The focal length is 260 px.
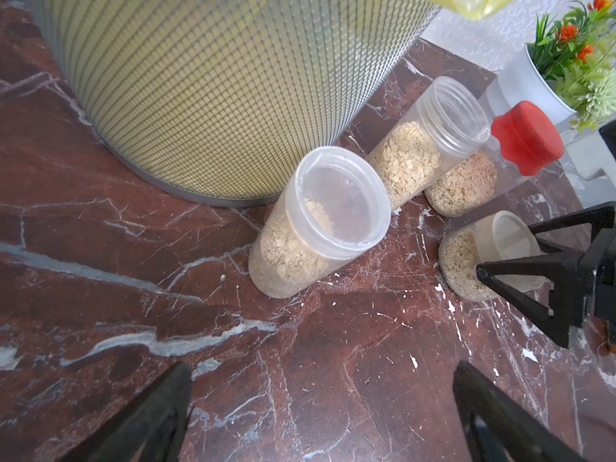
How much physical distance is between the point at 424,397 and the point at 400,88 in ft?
1.33

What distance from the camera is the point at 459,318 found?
0.932 ft

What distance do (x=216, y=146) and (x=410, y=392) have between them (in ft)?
0.82

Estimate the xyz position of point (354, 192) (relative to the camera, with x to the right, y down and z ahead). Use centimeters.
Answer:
(2.4, -1.9, 13.3)

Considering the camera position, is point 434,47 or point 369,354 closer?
point 369,354

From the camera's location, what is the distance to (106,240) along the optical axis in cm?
18.8

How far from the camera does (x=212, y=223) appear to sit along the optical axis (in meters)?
0.22

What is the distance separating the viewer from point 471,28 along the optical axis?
0.54 m

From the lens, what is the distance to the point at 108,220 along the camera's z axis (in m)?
0.19

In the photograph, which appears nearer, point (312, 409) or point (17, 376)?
point (17, 376)

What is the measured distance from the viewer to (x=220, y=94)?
5.17 inches

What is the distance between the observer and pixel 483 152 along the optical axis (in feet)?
0.85

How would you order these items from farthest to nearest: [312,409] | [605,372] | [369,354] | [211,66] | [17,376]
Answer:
1. [605,372]
2. [369,354]
3. [312,409]
4. [17,376]
5. [211,66]

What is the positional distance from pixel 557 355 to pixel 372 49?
44.1 centimetres

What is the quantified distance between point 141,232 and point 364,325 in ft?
0.65

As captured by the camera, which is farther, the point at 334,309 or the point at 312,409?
the point at 334,309

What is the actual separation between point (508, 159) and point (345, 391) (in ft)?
0.84

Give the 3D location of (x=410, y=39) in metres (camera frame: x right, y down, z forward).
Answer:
(0.055, -0.096, 0.134)

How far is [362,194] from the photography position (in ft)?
0.44

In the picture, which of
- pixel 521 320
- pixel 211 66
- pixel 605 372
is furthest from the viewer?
pixel 605 372

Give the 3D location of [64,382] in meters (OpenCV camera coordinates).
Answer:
(-0.137, 0.080, 0.157)

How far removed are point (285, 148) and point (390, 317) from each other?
0.18 metres

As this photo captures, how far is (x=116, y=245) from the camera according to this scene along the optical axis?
0.623 ft
